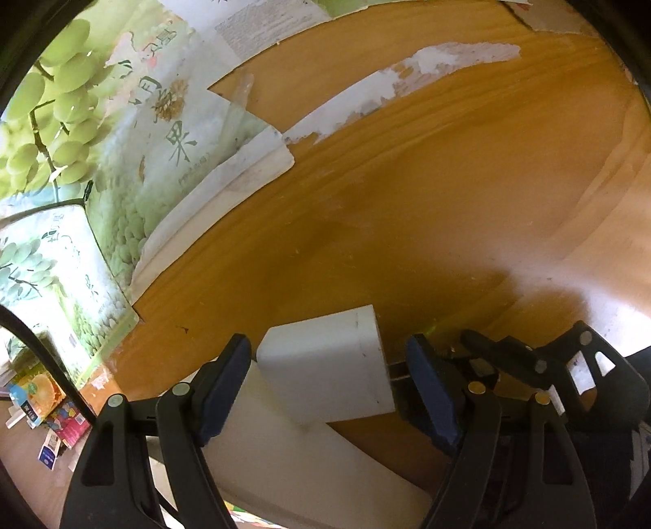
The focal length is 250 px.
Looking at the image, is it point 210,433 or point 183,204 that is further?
point 183,204

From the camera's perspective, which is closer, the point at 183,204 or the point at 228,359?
the point at 228,359

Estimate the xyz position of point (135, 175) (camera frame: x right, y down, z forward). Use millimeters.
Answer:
(-116, -59, 111)

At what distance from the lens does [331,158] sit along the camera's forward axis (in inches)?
4.06

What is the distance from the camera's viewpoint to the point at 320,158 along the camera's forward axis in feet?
0.34

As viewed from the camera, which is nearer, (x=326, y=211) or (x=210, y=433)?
(x=210, y=433)

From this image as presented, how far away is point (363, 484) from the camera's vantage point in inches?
4.86

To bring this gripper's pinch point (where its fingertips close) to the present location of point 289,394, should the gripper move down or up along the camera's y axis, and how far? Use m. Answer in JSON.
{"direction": "down", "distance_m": 0.023}

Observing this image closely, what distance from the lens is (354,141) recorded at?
0.10 metres

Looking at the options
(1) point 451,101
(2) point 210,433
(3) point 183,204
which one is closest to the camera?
(2) point 210,433

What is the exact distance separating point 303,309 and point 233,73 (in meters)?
0.13

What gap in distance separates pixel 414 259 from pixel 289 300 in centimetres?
6.5

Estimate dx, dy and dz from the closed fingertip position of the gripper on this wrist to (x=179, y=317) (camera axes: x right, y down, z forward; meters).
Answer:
(-0.093, -0.006, 0.007)

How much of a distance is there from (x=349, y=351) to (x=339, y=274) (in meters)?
0.04

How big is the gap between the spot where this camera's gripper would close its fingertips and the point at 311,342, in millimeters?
30

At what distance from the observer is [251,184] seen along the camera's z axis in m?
0.11

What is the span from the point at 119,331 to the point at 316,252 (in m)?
0.18

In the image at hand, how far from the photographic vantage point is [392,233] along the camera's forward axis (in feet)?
0.36

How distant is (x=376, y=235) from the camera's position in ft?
0.37

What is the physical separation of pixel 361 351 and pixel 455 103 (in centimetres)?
12.3

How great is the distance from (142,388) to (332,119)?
0.860 feet

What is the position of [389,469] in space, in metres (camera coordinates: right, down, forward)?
(0.055, 0.174, 0.164)

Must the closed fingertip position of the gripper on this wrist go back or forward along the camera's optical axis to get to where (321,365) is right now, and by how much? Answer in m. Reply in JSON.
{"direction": "back", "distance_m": 0.030}

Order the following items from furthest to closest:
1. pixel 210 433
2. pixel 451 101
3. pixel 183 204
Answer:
pixel 183 204
pixel 451 101
pixel 210 433

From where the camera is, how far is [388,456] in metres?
0.16

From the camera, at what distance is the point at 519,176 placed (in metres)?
0.09

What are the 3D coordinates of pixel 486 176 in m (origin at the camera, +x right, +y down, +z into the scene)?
(0.078, -0.046, 0.097)
